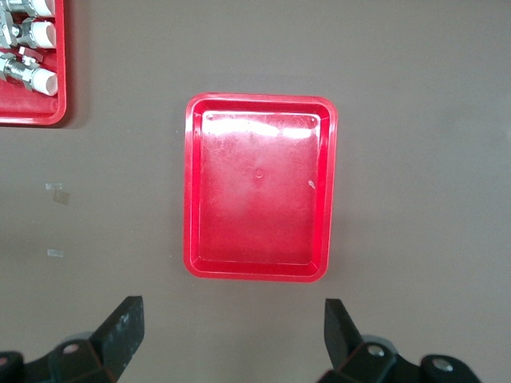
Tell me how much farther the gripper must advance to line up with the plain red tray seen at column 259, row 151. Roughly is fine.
42 centimeters
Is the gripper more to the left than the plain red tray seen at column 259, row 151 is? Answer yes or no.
yes
